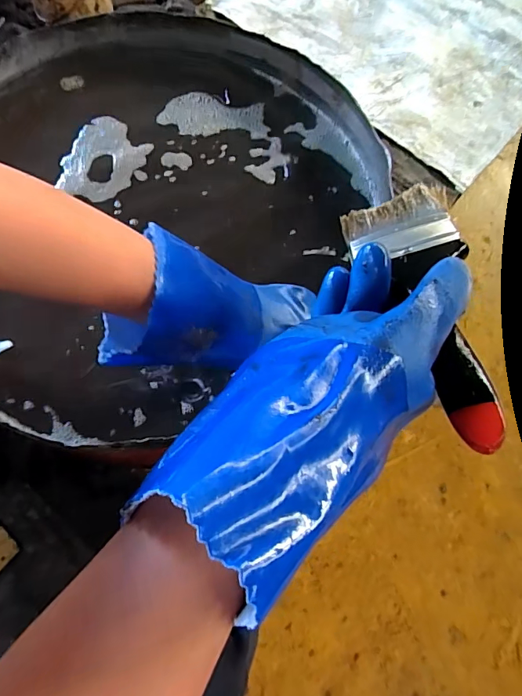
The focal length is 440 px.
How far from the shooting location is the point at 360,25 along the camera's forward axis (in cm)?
116.0

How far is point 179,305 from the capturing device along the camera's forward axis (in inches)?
13.31

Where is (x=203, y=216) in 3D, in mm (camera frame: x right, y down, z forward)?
(-69, -158, 528)

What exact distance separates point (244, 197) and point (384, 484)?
0.517 meters

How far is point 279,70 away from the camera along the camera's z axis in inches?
23.87

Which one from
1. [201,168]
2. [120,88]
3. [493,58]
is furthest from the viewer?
[493,58]

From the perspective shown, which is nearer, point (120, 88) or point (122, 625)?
point (122, 625)

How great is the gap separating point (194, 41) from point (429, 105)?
673mm

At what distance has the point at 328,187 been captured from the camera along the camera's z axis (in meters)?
0.550

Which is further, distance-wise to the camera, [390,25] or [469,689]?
[390,25]

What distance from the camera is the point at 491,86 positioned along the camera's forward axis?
1.086 metres

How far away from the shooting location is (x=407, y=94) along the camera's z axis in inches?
42.07

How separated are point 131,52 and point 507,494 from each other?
3.017 feet

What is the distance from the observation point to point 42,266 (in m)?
0.272

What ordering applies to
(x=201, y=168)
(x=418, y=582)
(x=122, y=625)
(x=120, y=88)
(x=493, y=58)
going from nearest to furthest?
(x=122, y=625) < (x=201, y=168) < (x=120, y=88) < (x=418, y=582) < (x=493, y=58)

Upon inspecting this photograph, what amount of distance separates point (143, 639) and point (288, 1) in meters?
1.444

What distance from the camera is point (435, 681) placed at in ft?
2.100

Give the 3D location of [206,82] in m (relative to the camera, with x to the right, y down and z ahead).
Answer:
(-0.082, -0.397, 0.657)

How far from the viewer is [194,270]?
35.8 centimetres

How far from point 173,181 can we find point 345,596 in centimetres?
65.1

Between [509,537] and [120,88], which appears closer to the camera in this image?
[120,88]

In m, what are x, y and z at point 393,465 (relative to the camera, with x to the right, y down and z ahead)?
(0.227, 0.202, 0.751)

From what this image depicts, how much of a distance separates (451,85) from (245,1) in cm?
58.9
